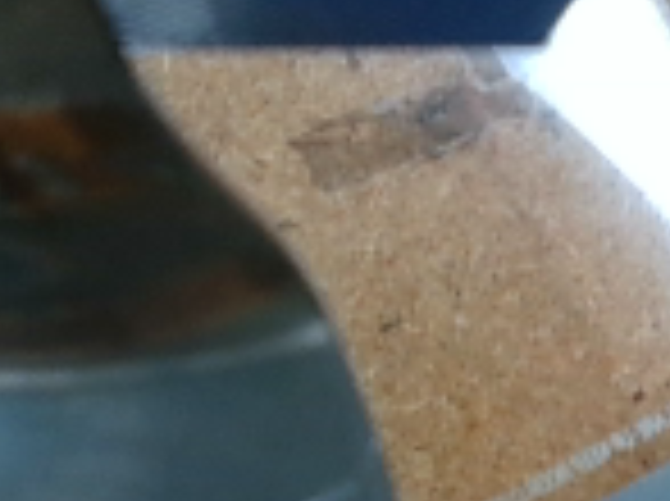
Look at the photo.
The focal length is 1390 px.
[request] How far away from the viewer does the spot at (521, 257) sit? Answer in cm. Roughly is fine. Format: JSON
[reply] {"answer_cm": 24}
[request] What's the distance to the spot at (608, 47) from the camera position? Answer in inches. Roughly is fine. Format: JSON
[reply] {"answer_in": 10}
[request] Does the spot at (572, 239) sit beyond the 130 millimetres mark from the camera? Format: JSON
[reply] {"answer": true}
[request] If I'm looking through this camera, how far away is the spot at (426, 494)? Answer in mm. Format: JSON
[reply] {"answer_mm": 242}
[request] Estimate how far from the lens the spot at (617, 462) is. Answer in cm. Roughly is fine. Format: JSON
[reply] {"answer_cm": 24}
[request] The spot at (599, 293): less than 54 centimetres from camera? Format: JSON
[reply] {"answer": true}
